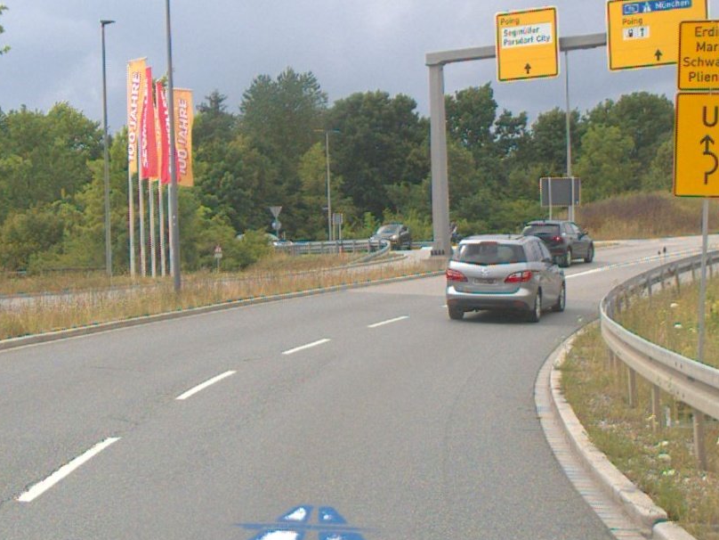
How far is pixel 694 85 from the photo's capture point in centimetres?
1309

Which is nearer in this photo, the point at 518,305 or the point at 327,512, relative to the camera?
the point at 327,512

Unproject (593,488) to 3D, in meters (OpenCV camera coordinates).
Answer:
(1.57, 1.40, 9.88)

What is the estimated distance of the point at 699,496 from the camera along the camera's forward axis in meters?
8.92

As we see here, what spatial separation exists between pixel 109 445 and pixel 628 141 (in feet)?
17.7

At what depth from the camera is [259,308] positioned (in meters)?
29.5

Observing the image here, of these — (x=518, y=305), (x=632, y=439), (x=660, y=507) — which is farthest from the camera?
(x=518, y=305)

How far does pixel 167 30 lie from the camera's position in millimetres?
30322

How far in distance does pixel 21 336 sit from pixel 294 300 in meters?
11.8

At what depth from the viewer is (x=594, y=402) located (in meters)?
14.4

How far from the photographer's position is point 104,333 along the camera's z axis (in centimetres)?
2323

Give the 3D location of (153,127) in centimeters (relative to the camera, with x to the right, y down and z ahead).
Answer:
(-791, -521, 5474)

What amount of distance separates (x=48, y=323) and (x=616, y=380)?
1108 centimetres

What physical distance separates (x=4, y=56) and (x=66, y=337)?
20276 mm

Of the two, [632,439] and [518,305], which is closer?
[632,439]

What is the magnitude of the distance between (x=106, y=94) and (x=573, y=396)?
115 ft

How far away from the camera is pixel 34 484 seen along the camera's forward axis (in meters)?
9.24

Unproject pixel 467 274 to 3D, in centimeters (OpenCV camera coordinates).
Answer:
(203, 9, 2744)

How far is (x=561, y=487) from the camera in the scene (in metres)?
9.94

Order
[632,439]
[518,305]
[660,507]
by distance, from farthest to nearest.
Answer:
[518,305] > [632,439] > [660,507]

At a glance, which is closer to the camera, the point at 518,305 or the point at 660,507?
the point at 660,507

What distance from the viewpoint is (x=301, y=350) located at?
21.0 metres

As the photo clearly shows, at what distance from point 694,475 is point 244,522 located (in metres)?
3.37
